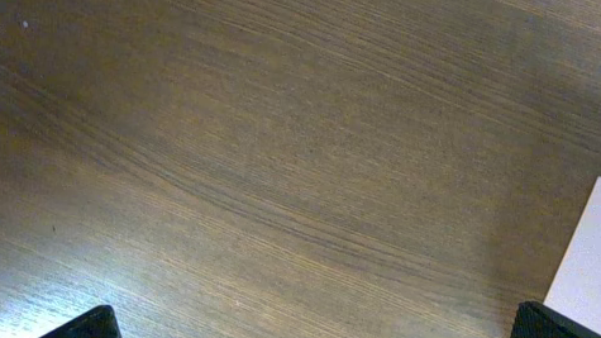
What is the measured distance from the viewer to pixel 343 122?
0.38 metres

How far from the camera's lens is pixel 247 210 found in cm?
38.2

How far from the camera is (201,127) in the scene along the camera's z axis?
392 mm

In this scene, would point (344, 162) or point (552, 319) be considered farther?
point (344, 162)

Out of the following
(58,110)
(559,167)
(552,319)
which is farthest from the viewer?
(58,110)

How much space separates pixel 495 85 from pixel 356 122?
130 millimetres

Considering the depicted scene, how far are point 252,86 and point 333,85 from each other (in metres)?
0.08

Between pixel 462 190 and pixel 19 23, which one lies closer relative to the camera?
pixel 462 190

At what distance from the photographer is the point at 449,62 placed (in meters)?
0.37

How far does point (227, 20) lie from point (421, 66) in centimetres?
18.7

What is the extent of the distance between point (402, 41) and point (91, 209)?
0.33 m

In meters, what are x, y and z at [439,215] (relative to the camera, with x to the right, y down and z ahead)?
(0.125, 0.042, 0.362)

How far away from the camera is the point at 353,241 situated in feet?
1.21

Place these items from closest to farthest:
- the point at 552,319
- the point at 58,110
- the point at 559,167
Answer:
the point at 552,319, the point at 559,167, the point at 58,110

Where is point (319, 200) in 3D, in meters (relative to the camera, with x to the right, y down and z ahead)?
(0.018, 0.029, 0.375)

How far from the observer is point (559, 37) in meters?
0.36

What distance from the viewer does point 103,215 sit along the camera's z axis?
0.40m

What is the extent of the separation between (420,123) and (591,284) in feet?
0.61

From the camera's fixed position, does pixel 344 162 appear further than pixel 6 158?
No

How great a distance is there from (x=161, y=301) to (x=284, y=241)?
129 millimetres

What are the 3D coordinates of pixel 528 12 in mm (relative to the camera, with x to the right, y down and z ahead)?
(207, -142, 364)

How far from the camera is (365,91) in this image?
37.6cm

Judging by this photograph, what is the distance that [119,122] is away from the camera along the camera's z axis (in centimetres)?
40.2
